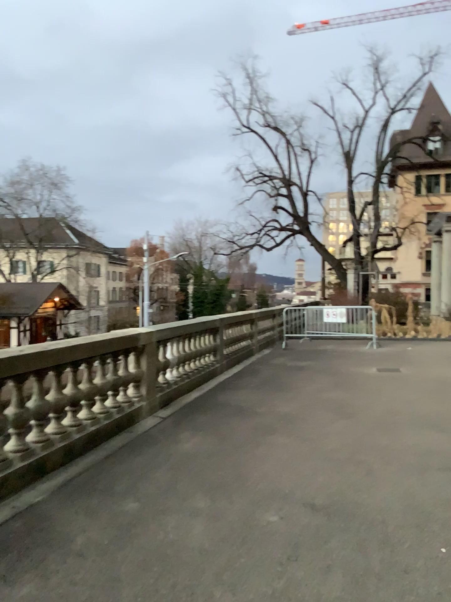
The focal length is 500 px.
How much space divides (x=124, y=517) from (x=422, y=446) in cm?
283

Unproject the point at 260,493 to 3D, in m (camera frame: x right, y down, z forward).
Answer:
(0.27, 1.48, 3.69)

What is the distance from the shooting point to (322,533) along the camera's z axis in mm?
3051

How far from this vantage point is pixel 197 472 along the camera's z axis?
4.14 meters

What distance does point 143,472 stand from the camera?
13.6ft

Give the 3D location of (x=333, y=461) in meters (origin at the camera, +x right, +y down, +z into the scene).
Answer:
(0.95, 1.45, 4.34)

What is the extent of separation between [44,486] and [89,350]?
53.8 inches

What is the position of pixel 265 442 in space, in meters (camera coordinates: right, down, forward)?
(0.41, 1.47, 4.94)

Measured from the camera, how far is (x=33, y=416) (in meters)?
4.12

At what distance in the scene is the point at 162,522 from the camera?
10.7 feet

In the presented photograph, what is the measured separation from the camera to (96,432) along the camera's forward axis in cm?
484

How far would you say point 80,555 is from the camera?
9.40 ft

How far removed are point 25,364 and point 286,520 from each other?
229 centimetres

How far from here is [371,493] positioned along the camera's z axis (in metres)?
3.62

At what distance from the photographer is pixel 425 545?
9.47 feet
